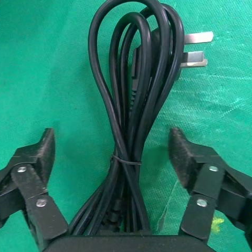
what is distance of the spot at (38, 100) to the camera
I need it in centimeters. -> 17.2 centimeters from the camera.
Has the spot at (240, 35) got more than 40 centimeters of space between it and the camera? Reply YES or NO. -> NO.
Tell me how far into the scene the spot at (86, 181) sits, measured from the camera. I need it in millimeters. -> 170 millimeters or so.
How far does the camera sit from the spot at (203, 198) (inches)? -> The depth is 3.8 inches.
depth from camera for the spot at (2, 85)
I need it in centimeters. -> 17.2 centimeters from the camera.
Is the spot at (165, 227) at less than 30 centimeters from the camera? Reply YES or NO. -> YES.
